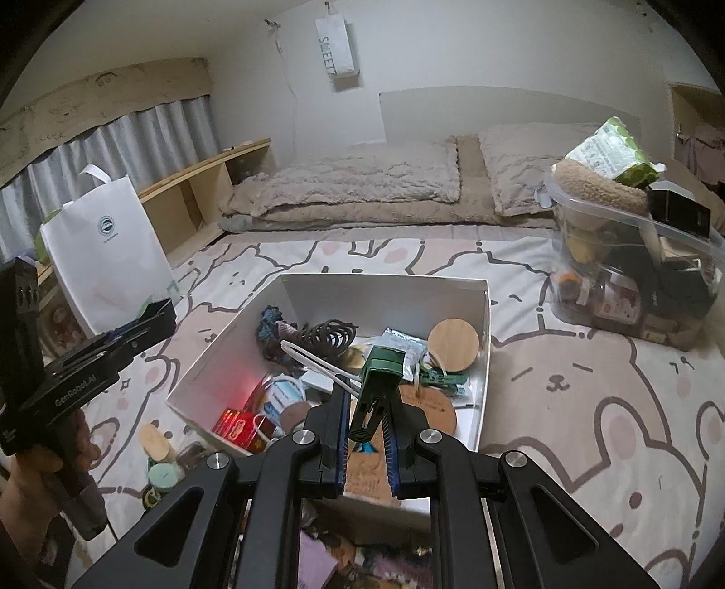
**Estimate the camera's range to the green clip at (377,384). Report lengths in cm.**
Roughly 8.5 cm.

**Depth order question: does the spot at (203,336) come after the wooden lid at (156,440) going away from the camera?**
Yes.

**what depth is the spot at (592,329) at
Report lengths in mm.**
Roughly 345 mm.

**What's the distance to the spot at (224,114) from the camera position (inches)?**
Roughly 41.9 in.

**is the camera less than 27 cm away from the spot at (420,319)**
No.

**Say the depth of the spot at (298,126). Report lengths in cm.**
Roughly 106.0 cm.

